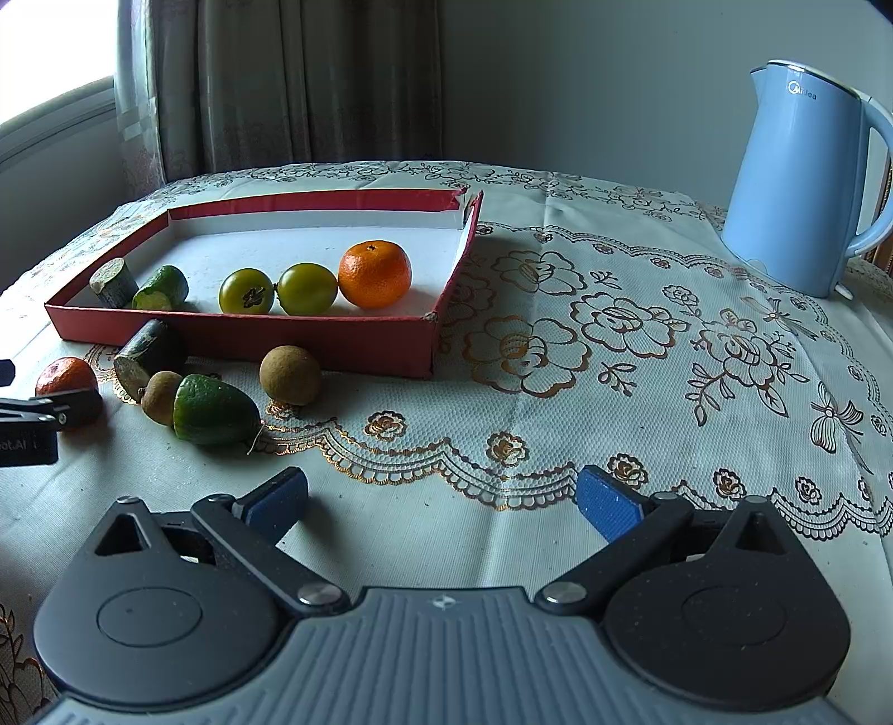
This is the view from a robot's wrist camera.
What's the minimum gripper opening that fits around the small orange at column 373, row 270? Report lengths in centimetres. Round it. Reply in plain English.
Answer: The small orange at column 373, row 270 has a width of 4 cm.
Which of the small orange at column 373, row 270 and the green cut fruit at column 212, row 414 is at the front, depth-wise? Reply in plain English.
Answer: Comparing the small orange at column 373, row 270 and the green cut fruit at column 212, row 414, the smaller distance from the camera belongs to the green cut fruit.
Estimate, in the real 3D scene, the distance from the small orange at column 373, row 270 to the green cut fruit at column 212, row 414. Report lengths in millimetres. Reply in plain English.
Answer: The Euclidean distance from the small orange at column 373, row 270 to the green cut fruit at column 212, row 414 measures 117 mm.
